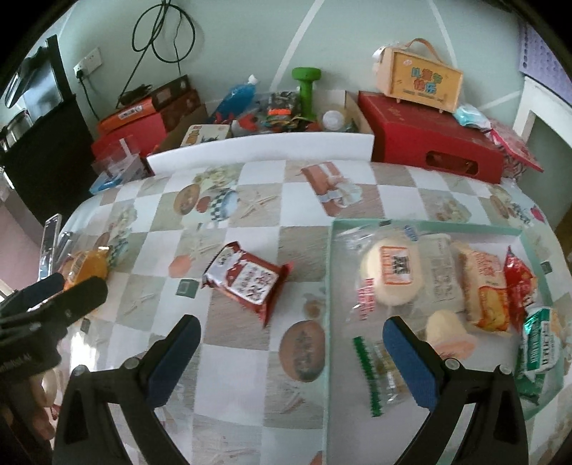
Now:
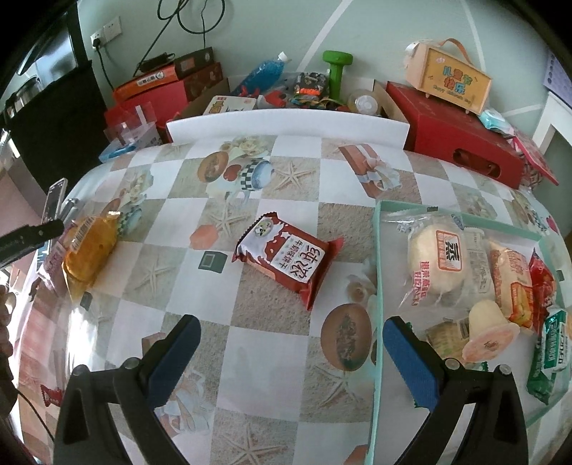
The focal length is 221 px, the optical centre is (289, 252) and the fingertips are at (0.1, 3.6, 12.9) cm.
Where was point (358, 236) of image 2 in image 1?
[316, 255]
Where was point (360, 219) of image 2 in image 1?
[318, 238]
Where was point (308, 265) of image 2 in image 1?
[262, 288]
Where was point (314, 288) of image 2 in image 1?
[268, 308]
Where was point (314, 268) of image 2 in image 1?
[267, 291]
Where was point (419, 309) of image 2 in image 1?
[368, 324]
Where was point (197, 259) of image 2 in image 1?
[174, 286]
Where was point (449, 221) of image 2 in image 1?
[399, 234]
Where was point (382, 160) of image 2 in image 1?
[344, 177]
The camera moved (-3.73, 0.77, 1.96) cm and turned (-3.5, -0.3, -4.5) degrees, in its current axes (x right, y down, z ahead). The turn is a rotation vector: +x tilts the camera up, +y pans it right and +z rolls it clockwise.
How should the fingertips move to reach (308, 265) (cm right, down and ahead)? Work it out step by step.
In image 1: (262, 288)
Lens distortion: small
With the camera's turn undone = (262, 288) rotated by (3.5, 0.3, 4.5) degrees = (261, 272)
Parallax in x = 261 − 308 = -47 px
Pixels from centre = 261 − 289 = -28 px
Depth = (focal length × move right − pixels from centre × move ahead) / parallax = (221 × (-3.73) − (-28) × 1.96) / (-47) = (-824.33 − (-54.88)) / (-47) = -769.45 / (-47) = 16.4 cm
Right of the camera = (x − centre x) × depth / focal length = (308 − 289) × 16.4 / 221 = 1.4 cm
Down from the camera = (y − centre y) × depth / focal length = (265 − 252) × 16.4 / 221 = 1.0 cm
Offset = (right, down, depth) − fingertips = (1.4, 1.0, 16.4) − (0.1, 3.6, 12.9) = (1.3, -2.6, 3.5) cm
Is that point where the fingertips would close? no
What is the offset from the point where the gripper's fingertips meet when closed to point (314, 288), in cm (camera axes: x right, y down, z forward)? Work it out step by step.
In image 1: (268, 308)
Lens distortion: small
With the camera's turn undone = (268, 308) rotated by (3.5, 0.3, 4.5) degrees = (266, 292)
Parallax in x = 266 − 314 = -48 px
Pixels from centre = 266 − 289 = -23 px
Depth = (focal length × move right − pixels from centre × move ahead) / parallax = (221 × (-3.73) − (-23) × 1.96) / (-48) = (-824.33 − (-45.08)) / (-48) = -779.25 / (-48) = 16.2 cm
Right of the camera = (x − centre x) × depth / focal length = (314 − 289) × 16.2 / 221 = 1.8 cm
Down from the camera = (y − centre y) × depth / focal length = (288 − 252) × 16.2 / 221 = 2.6 cm
Offset = (right, down, depth) − fingertips = (1.8, 2.6, 16.2) − (0.1, 3.6, 12.9) = (1.7, -1.0, 3.3) cm
Is that point where the fingertips would close? no
